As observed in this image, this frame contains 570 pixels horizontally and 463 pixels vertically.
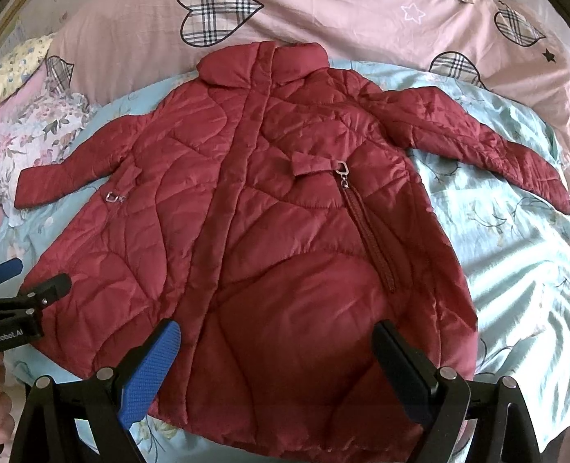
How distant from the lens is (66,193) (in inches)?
15.46

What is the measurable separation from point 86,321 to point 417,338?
302 millimetres

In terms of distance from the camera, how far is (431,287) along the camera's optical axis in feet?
0.542

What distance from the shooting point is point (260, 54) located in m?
0.416

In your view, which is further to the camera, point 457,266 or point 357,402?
point 457,266

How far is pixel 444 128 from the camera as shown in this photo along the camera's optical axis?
0.977 ft

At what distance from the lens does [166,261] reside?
25.6 centimetres

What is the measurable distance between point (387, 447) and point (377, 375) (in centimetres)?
4.9

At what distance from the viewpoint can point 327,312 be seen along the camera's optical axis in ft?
0.549

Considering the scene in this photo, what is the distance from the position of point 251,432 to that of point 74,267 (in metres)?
0.285

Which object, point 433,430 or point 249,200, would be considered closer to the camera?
point 433,430

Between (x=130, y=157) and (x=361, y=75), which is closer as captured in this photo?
(x=130, y=157)

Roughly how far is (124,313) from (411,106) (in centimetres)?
46.0

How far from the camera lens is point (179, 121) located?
389 mm

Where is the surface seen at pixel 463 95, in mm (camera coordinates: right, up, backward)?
(403, 315, -399)

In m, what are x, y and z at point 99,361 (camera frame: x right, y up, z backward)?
(-0.187, -0.128, -0.177)

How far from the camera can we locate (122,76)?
0.486 meters

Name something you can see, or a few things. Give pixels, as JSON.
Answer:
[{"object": "pink quilt", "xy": [330, 24]}]
